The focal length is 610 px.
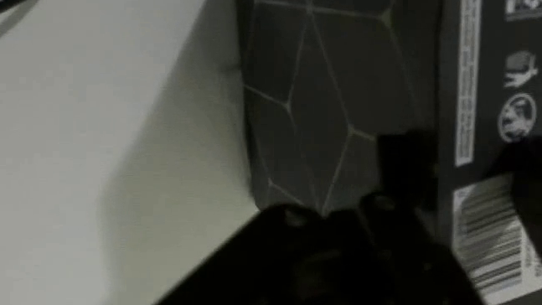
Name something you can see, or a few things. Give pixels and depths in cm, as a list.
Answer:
- Kirkland box (483, 61): 14.2 cm

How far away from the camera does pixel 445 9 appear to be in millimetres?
133

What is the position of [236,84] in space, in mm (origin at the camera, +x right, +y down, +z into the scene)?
(-14, -29, 262)

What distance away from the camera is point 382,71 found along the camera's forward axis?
0.159 metres

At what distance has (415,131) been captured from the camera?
0.150 m

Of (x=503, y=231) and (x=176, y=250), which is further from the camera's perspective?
(x=176, y=250)

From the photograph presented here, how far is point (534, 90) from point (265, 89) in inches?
4.41

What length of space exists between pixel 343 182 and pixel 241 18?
3.62 inches

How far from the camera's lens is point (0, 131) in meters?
0.232

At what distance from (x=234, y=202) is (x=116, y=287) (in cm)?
5.8

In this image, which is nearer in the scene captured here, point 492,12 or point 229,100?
point 492,12

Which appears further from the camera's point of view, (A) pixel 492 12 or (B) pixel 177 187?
(B) pixel 177 187

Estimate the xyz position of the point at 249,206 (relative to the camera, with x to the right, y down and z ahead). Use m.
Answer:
(-0.009, 0.024, 0.279)

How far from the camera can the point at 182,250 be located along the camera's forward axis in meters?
0.272

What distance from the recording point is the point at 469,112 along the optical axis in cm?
14.5

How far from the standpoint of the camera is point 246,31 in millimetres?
244

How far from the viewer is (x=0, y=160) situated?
0.235 metres

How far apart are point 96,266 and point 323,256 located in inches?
6.48
